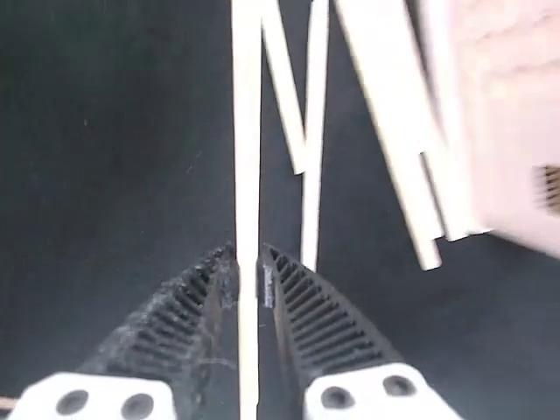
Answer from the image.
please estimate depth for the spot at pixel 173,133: The image puts the spot at pixel 173,133 at a depth of 186 mm.
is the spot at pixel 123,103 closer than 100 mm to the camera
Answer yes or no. no
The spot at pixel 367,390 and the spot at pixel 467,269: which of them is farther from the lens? Between the spot at pixel 367,390 and the spot at pixel 467,269, the one lying at greater depth is the spot at pixel 467,269.
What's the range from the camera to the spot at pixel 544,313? From the viewpoint of this photo, the spot at pixel 544,313 is 252 mm away.
